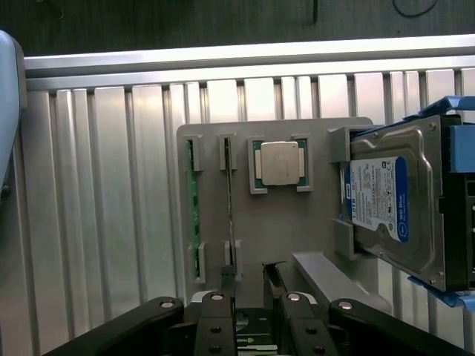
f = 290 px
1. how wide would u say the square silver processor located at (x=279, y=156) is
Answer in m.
0.037 m.
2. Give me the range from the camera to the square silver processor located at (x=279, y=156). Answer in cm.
29.3 cm.
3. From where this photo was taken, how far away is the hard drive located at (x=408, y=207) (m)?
0.190 m.
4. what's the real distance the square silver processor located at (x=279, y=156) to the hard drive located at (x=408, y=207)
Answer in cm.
13.1 cm.
